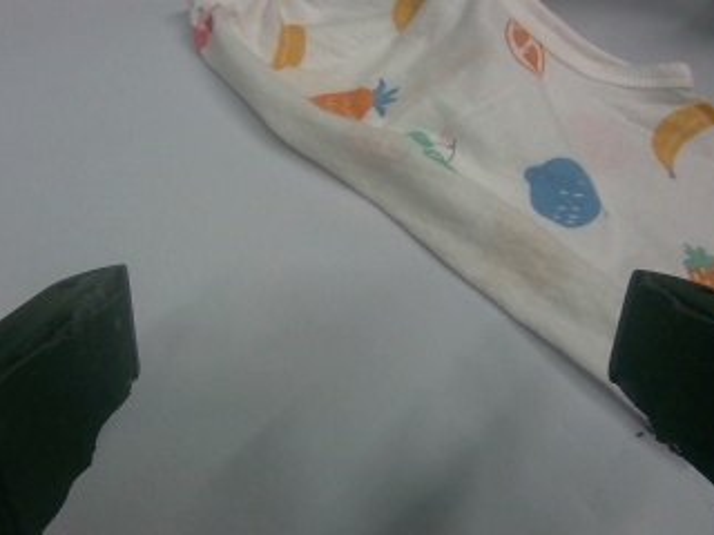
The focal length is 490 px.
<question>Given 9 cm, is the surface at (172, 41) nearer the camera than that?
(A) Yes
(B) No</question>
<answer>B</answer>
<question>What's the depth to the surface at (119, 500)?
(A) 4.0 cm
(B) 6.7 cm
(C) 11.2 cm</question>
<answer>C</answer>
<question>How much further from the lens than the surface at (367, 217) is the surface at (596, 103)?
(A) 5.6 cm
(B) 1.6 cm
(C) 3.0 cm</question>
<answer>A</answer>
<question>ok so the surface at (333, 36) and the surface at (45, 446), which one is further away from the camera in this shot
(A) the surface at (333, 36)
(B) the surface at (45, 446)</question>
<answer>A</answer>
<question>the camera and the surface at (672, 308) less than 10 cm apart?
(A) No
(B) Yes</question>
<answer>B</answer>
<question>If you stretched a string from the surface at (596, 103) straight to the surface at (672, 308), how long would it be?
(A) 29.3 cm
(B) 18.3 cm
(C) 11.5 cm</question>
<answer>B</answer>
